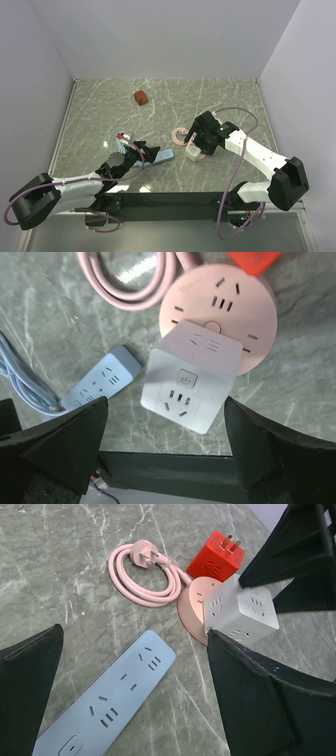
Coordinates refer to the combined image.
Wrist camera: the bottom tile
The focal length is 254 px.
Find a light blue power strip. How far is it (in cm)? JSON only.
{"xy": [111, 700], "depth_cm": 21.4}
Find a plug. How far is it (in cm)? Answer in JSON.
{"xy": [215, 557], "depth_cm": 36.1}
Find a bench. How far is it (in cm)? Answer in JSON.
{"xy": [17, 544], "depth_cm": 28.5}
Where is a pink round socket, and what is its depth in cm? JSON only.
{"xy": [193, 604], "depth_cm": 32.2}
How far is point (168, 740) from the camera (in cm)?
24.7
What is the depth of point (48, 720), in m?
0.209
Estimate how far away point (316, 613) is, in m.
0.541
